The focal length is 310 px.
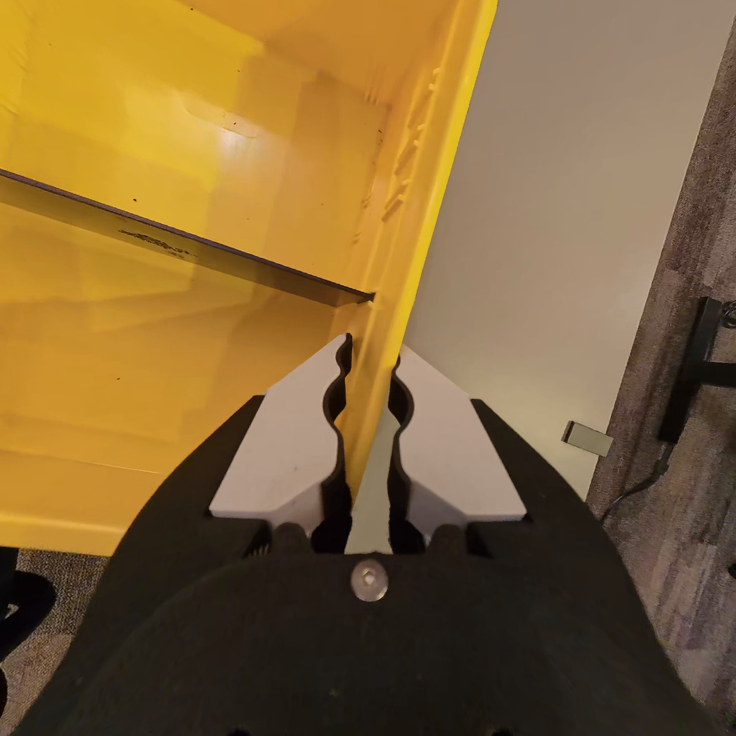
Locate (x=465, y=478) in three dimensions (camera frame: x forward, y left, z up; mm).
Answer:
(71, -22, -25)

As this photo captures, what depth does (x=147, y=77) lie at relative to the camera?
6.63 inches

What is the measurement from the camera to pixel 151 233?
140 mm

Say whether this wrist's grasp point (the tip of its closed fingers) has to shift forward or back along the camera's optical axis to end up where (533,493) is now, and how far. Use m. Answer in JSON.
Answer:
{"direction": "back", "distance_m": 0.085}

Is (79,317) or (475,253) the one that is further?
(475,253)

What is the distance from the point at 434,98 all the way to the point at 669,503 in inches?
70.13

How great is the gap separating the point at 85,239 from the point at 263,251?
9.4 centimetres

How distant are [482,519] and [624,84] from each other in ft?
1.122

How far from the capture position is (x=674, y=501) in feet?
4.153

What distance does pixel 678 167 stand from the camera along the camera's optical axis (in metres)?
0.251

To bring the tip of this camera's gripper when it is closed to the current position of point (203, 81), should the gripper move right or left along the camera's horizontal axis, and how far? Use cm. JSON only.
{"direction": "left", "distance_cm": 9.3}

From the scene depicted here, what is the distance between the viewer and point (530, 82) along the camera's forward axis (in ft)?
0.711

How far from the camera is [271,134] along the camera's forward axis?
18.4cm

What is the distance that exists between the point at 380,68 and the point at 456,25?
0.215ft

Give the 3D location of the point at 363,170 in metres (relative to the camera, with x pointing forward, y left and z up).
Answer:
(0.196, 0.003, 0.125)

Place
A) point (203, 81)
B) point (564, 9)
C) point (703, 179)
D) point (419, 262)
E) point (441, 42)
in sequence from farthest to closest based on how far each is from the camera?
point (703, 179) → point (564, 9) → point (203, 81) → point (441, 42) → point (419, 262)

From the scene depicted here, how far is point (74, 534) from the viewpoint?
0.137m

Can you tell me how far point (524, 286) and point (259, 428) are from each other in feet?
0.735

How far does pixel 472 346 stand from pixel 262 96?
0.205 m

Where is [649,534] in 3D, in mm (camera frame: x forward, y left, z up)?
(1258, -1147, -680)

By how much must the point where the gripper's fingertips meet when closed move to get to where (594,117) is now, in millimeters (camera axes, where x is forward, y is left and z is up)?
(78, -169, 172)

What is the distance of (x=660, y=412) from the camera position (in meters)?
1.193

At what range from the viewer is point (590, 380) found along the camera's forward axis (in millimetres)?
255

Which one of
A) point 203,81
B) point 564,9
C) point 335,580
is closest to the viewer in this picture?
point 335,580

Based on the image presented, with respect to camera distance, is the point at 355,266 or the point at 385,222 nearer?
the point at 385,222

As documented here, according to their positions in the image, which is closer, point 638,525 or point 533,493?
point 533,493

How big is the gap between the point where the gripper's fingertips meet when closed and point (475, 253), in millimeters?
124
